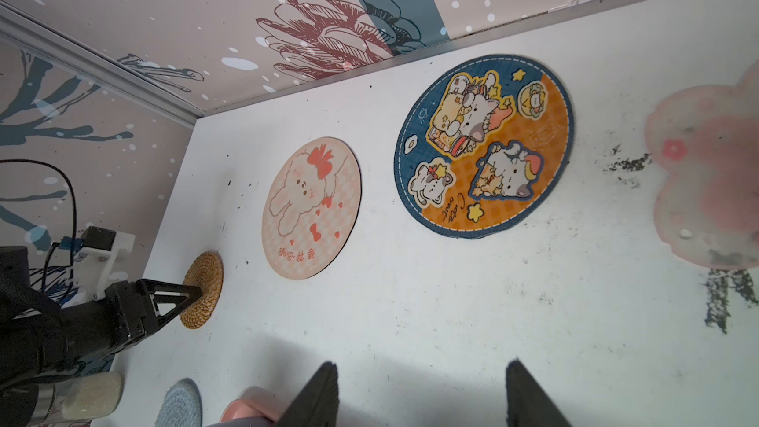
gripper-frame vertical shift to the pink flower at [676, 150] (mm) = up: 27
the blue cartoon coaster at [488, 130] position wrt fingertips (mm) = right: 65, up: 21, forward: 229
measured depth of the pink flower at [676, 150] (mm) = 212
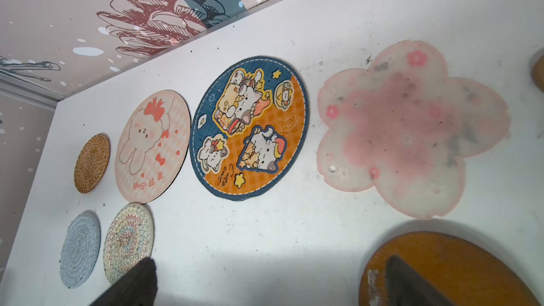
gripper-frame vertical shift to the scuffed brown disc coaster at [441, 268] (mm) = down: 67
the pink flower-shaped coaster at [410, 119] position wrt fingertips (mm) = right: 127, up: 6, forward: 134
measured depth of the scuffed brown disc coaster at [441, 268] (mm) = 168
